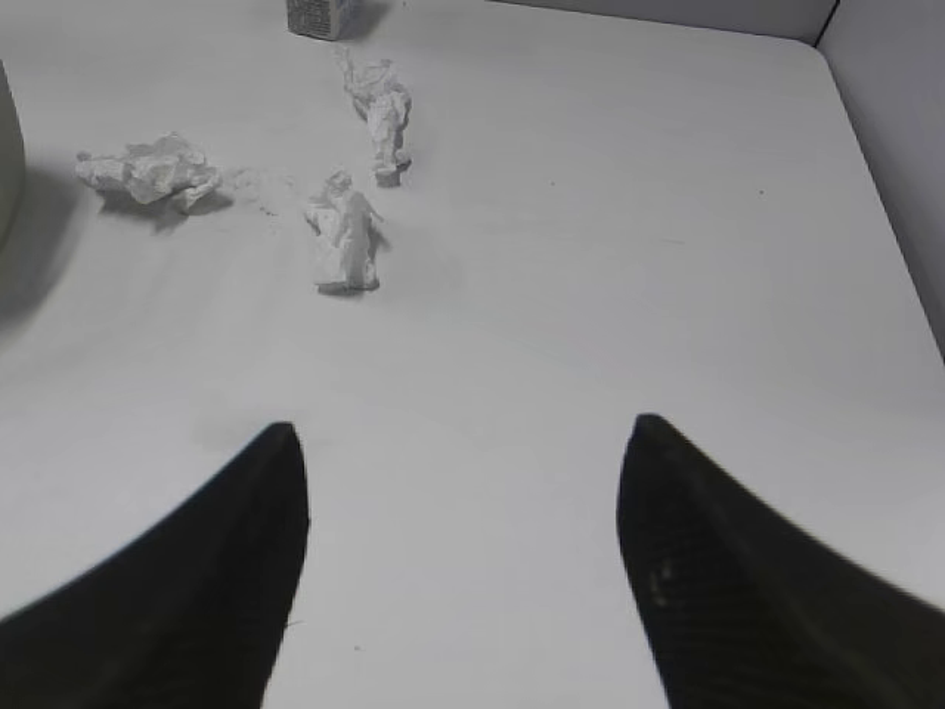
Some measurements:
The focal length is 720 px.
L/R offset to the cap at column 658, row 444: not in the image
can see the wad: yes
